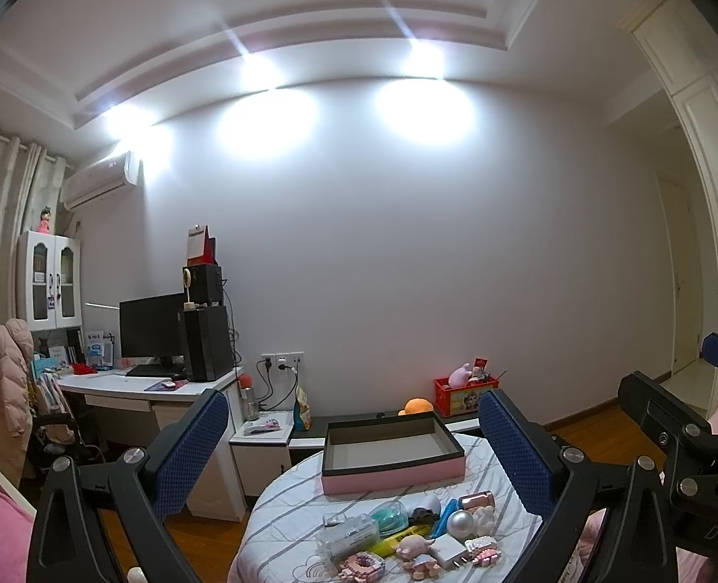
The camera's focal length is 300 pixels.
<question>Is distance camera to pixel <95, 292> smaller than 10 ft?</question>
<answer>Yes</answer>
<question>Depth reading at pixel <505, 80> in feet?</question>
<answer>~5.5 ft</answer>
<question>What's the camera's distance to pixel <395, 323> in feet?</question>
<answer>~5.4 ft</answer>
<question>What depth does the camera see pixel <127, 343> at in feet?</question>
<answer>~4.7 ft</answer>
